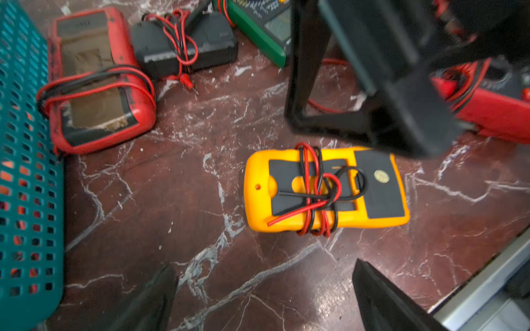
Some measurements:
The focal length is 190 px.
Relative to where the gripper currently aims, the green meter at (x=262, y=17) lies 0.3 cm to the left and 13.8 cm up.
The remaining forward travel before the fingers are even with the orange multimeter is 7.6 cm.
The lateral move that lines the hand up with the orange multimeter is 0.9 cm to the right.
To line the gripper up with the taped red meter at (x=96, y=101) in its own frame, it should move 16.2 cm to the left and 5.8 cm up.
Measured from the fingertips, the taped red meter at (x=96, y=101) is 21.2 cm away.
